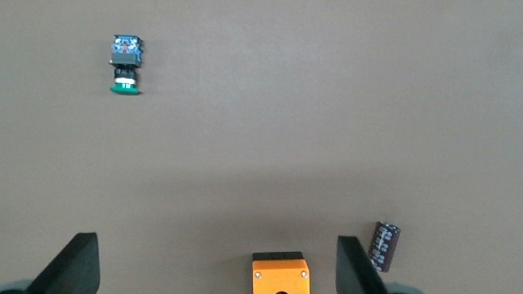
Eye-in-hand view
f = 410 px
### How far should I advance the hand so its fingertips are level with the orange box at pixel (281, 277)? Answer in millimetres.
332 mm.

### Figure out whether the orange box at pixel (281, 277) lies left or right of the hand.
Right.

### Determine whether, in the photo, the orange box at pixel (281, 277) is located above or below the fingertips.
Below.

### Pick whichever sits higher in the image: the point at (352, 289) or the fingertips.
The fingertips.

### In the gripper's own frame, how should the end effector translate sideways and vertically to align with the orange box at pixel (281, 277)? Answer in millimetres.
57 mm right, 210 mm down.

